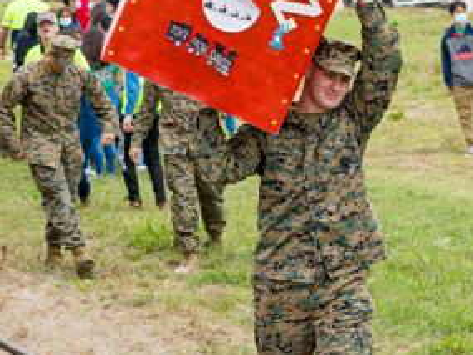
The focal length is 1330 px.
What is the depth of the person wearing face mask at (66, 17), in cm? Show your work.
Edge pixels: (63, 5), (63, 29)
True size ≈ 29.8 cm
Size in the image = 29 - 5 = 24 px
Depth = focal length · true size / size in the image = 1330 · 29.8 / 24 = 1651.4 cm
